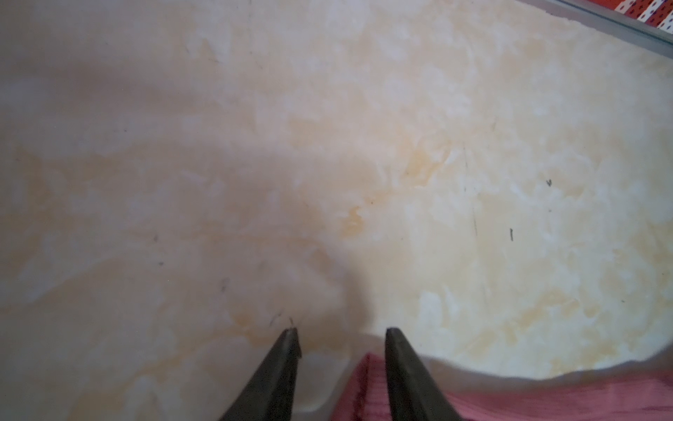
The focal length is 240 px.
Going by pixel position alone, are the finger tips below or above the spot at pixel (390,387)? Above
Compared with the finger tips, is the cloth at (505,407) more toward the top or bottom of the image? Bottom
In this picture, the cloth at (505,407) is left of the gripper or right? Right
